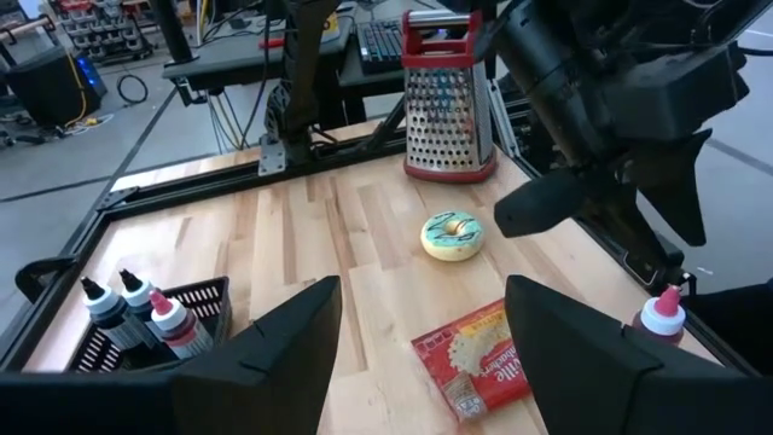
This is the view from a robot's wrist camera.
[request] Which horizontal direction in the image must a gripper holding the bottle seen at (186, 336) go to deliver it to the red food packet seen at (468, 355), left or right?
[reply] Right
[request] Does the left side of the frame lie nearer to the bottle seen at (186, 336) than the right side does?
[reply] Yes
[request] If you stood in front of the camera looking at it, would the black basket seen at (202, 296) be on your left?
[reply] No
